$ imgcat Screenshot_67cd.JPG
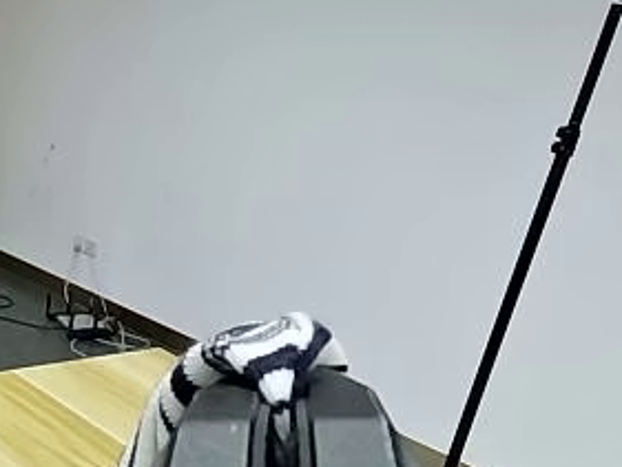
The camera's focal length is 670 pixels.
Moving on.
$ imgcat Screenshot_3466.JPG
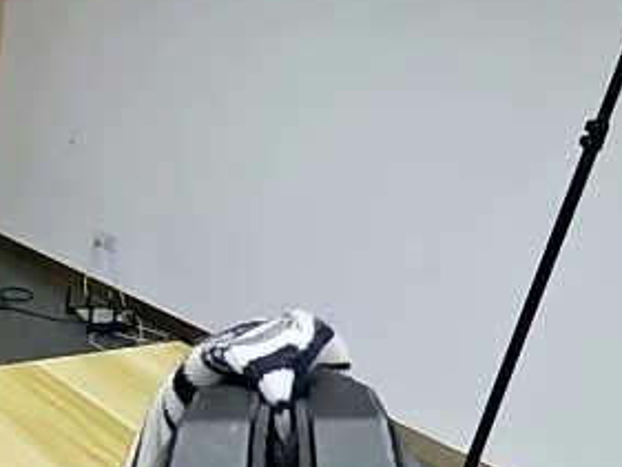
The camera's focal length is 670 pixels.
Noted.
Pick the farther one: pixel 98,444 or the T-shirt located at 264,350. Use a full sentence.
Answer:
Comparing the T-shirt located at 264,350 and pixel 98,444, the more distant object is pixel 98,444.
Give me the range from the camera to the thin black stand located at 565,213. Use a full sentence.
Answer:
The distance between the lens and the thin black stand located at 565,213 is 82.4cm.
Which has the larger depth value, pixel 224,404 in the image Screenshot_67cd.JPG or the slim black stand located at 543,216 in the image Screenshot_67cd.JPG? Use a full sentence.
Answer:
Depth comparison of pixel 224,404 in the image Screenshot_67cd.JPG and the slim black stand located at 543,216 in the image Screenshot_67cd.JPG: the farther is the slim black stand located at 543,216 in the image Screenshot_67cd.JPG.
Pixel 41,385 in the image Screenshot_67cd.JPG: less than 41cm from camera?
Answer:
No.
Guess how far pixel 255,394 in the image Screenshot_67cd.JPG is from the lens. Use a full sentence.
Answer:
Seen from the camera, pixel 255,394 in the image Screenshot_67cd.JPG lies at a depth of 8.5cm.
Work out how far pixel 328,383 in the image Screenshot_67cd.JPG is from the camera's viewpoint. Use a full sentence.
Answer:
The distance from the camera to pixel 328,383 in the image Screenshot_67cd.JPG is 8.7cm.
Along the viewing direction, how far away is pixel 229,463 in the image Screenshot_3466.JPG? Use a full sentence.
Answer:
From where the picture was taken, pixel 229,463 in the image Screenshot_3466.JPG is about 6.9cm away.
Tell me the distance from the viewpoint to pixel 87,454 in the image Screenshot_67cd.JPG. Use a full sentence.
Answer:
In camera coordinates, pixel 87,454 in the image Screenshot_67cd.JPG has a depth of 73.1cm.
